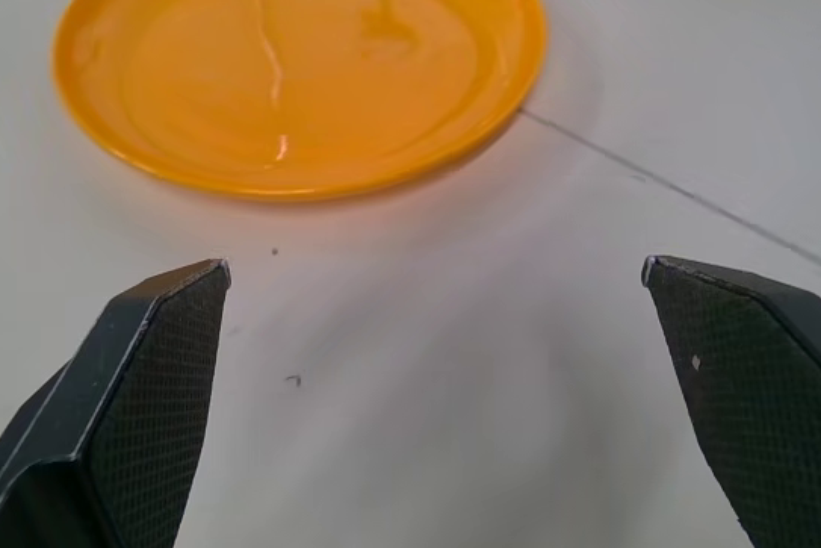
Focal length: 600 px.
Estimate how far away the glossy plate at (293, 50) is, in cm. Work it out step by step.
Actual size ≈ 20.6 cm
Endpoints: (52, 50), (545, 50)
Size in the image = 545 − 52 = 493 px
Distance from the camera = focal length × actual size / size in the image = 600 × 20.6 / 493 = 25.1 cm
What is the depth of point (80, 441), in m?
0.058
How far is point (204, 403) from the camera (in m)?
0.088
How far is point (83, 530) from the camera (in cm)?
6.0
